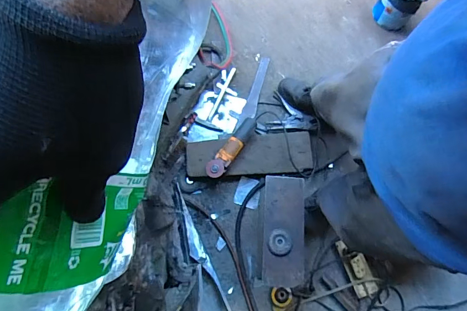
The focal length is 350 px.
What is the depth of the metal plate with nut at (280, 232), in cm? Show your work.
Edges: (283, 176), (283, 287)
Physical size ≈ 34.1 cm
Size in pixels = 287 − 176 = 111 px
Distance from the camera = focal length × physical size ÷ size in pixels = 350 × 34.1 ÷ 111 = 107.5 cm
